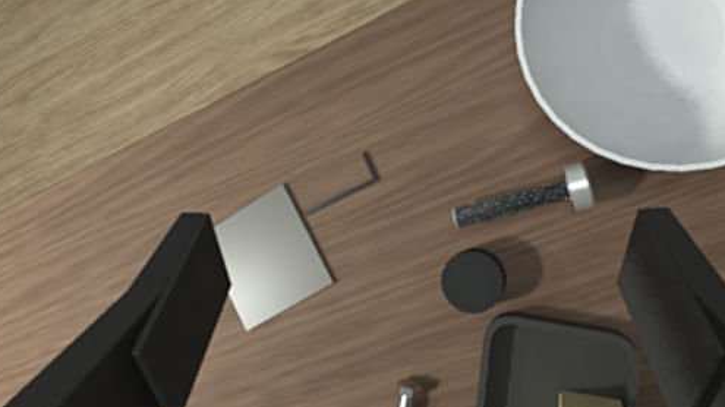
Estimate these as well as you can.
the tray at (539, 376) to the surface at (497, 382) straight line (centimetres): 3
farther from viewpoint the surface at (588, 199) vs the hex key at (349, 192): hex key at (349, 192)
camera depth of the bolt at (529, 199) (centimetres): 33
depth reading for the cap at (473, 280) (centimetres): 35
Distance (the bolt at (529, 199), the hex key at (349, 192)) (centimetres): 13
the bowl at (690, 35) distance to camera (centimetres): 31
